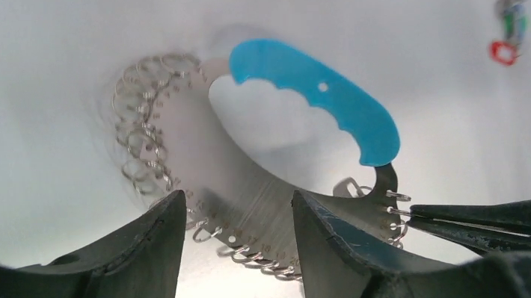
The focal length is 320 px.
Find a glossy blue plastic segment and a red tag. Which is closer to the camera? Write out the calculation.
Glossy blue plastic segment: pixel (263, 60), depth: about 23.0 cm
Red tag: pixel (503, 54), depth: about 39.4 cm
Depths: 23.0 < 39.4
Closer: glossy blue plastic segment
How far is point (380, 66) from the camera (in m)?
0.295
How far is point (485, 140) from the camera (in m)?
0.366
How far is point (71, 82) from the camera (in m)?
0.181
